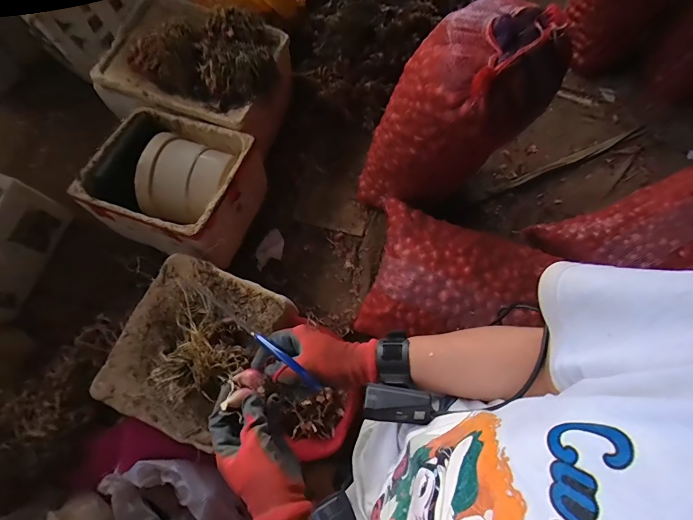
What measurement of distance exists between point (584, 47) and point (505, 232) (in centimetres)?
136.4

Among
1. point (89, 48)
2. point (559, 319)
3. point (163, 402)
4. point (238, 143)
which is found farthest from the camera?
point (89, 48)

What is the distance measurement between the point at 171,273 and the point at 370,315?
26.30 inches

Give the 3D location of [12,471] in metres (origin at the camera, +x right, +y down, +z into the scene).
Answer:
(-1.031, 0.652, 1.097)

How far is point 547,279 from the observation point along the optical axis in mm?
321

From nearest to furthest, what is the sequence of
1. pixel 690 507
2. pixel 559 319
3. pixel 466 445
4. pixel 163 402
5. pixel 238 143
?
pixel 690 507 → pixel 466 445 → pixel 559 319 → pixel 163 402 → pixel 238 143

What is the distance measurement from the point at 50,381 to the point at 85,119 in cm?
116.5

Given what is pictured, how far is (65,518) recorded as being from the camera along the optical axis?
1.008 meters

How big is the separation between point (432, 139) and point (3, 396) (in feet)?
5.334

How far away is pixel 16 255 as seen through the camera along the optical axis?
1.290m

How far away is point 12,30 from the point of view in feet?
5.036

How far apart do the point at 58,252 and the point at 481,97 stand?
161.6 cm

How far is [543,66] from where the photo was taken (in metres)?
0.905

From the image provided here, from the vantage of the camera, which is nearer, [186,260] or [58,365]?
[186,260]

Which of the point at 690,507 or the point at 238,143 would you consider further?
the point at 238,143

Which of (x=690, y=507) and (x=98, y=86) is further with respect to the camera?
(x=98, y=86)

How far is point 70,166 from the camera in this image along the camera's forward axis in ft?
5.202

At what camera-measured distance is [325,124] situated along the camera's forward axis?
1.630 metres

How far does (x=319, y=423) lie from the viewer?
1.065 meters

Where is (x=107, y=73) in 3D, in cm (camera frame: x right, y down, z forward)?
(-85.8, -66.9, 126.8)

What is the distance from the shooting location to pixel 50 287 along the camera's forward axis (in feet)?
4.601

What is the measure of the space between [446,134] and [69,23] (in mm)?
1559

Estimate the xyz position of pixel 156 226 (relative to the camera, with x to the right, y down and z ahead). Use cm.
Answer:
(-59.5, -10.4, 111.4)
